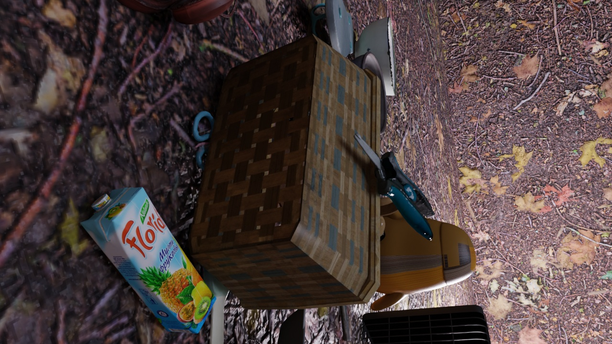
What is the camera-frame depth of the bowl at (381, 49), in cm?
88.3
